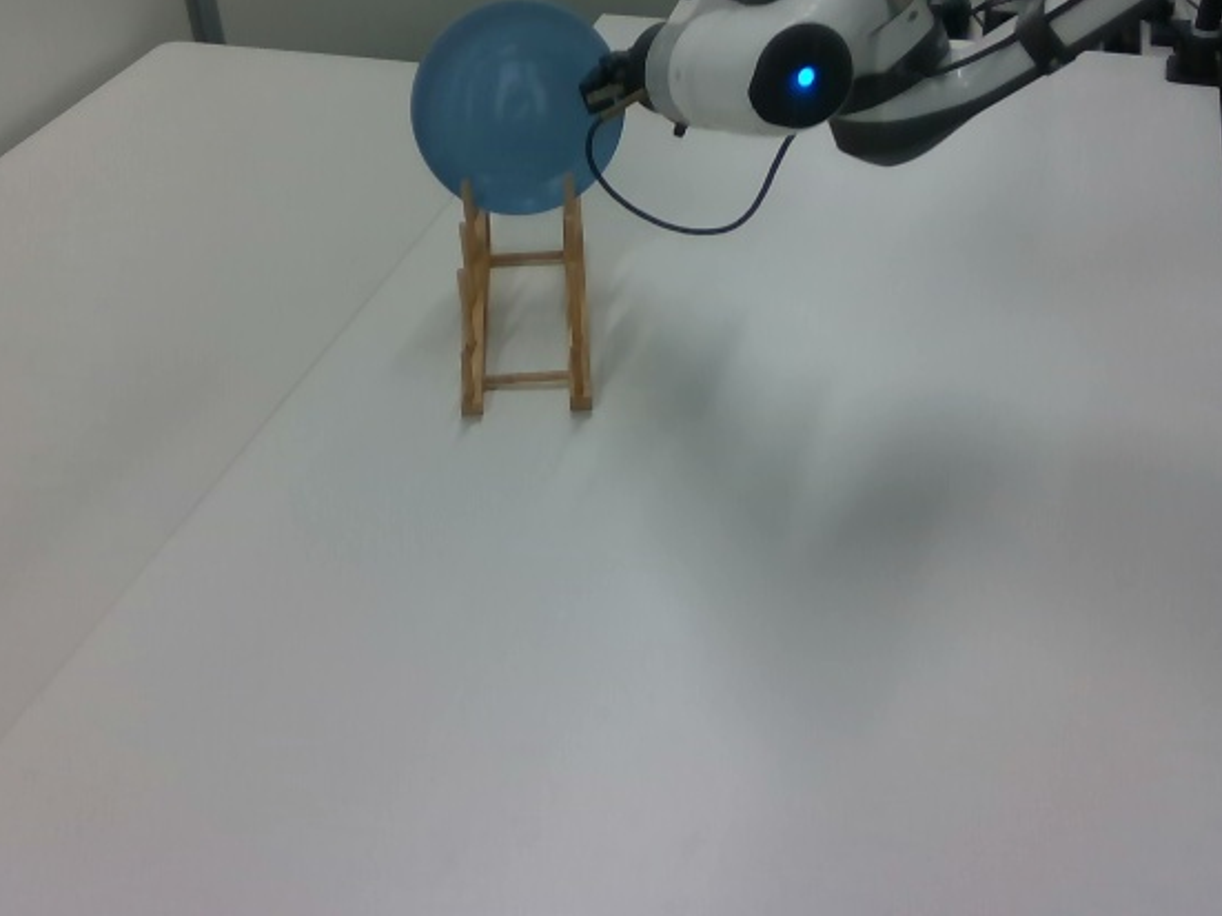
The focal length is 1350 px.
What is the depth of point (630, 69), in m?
1.097
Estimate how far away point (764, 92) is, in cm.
90.8
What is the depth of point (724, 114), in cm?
95.6
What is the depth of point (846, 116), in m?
0.998
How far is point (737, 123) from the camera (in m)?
0.952
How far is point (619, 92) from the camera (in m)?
1.132
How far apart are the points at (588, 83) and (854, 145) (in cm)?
24.2
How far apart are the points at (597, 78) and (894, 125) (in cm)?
27.4
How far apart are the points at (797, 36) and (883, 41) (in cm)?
9.2
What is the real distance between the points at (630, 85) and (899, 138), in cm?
23.0
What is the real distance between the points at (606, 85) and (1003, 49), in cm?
32.6
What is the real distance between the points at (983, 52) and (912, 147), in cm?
8.1
